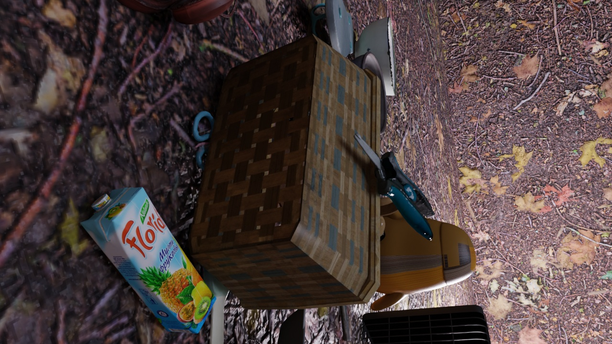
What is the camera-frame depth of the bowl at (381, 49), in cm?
88.3
